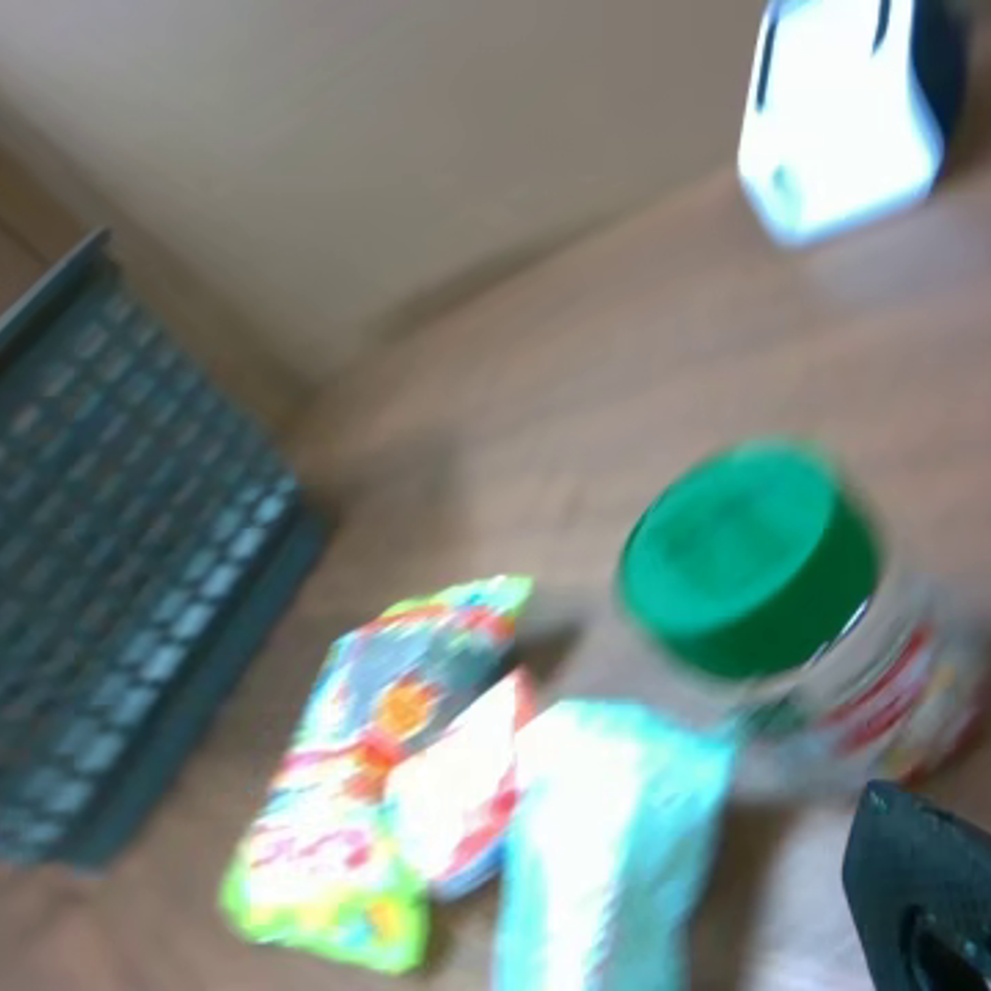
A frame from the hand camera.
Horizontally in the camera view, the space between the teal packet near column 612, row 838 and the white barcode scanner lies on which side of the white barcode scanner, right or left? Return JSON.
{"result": "left"}

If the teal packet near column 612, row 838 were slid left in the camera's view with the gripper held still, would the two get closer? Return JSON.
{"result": "yes"}

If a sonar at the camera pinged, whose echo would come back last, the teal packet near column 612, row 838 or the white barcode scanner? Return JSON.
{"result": "the white barcode scanner"}

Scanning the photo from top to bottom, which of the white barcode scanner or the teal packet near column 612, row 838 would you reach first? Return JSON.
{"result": "the white barcode scanner"}

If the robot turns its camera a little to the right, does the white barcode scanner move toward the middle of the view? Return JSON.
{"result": "yes"}

